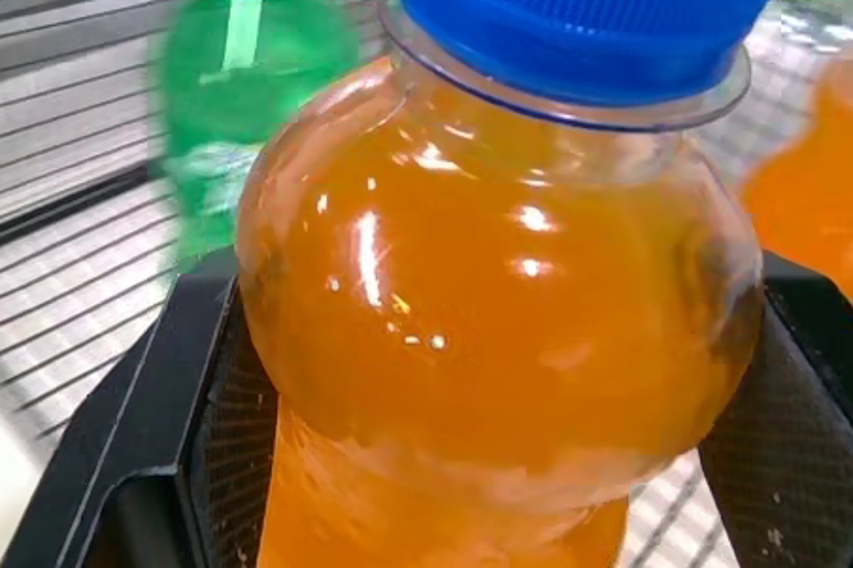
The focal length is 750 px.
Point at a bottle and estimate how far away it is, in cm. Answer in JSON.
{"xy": [502, 270], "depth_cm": 6.4}
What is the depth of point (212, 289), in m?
0.07
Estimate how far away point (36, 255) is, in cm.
30.3
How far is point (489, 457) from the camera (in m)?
0.07
